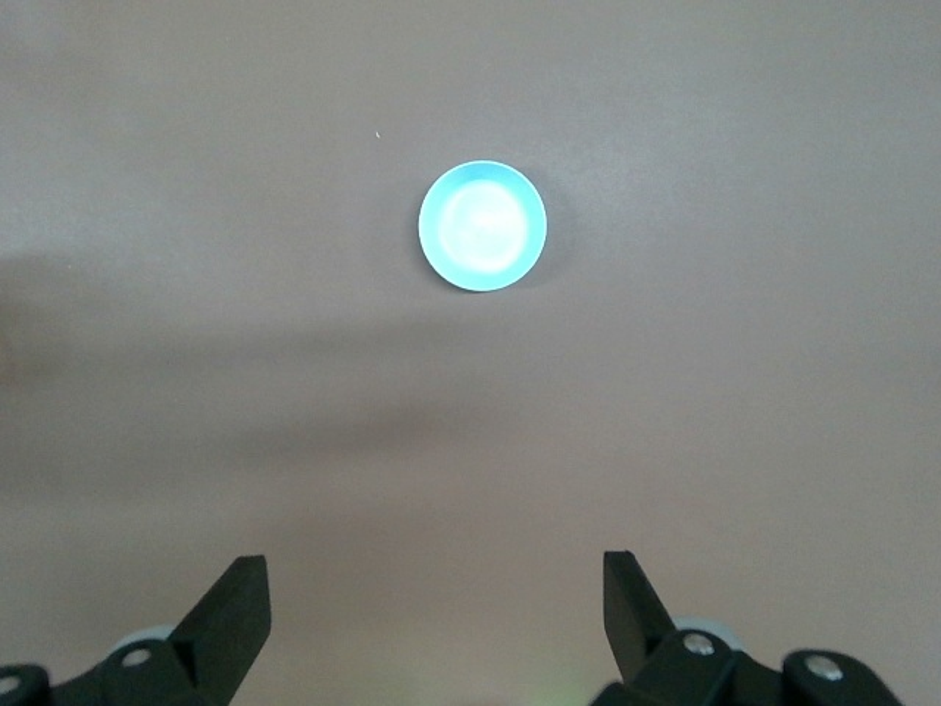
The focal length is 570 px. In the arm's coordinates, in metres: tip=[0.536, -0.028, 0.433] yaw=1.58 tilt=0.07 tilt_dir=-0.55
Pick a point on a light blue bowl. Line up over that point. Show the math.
Light blue bowl: pixel (481, 219)
Spot straight below the gripper: (476, 337)
Offset right in the image: about 0.006 m
Offset up in the image: about 0.119 m
Image right, in the arm's axes = (cos(yaw), sin(yaw)) = (cos(1.58), sin(1.58)) = (-0.009, 1.000)
Image up, in the arm's axes = (-sin(yaw), cos(yaw)) = (-1.000, -0.009)
Move = offset right * image right + offset up * image up = 0.006 * (-0.009, 1.000) + 0.119 * (-1.000, -0.009) = (-0.119, 0.005) m
New position = tip + move = (0.536, -0.028) + (-0.119, 0.005) = (0.417, -0.023) m
Distance to move = sqrt((-0.119)^2 + 0.005^2) = 0.119 m
Lined up before the move (within 0.02 m)? 0.119 >= 0.02, so no
